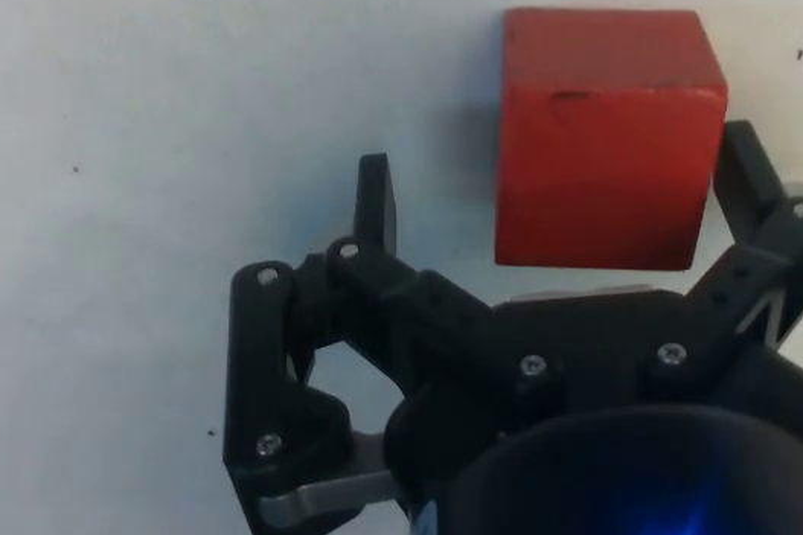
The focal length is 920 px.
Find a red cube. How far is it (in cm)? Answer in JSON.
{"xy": [613, 93], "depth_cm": 19.9}
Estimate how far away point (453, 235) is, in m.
0.285
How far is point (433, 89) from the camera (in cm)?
25.6
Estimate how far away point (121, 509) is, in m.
0.373
